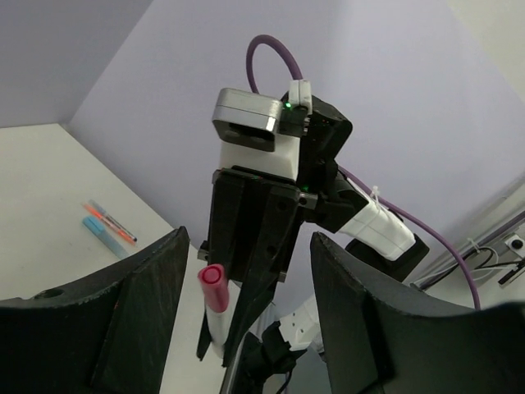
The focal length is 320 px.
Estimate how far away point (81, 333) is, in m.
0.06
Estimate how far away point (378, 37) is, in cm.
76.1
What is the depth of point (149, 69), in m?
0.82
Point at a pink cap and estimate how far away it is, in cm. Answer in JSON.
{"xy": [212, 277], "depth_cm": 14.9}
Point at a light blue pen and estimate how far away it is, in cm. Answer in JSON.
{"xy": [90, 222], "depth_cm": 67.4}
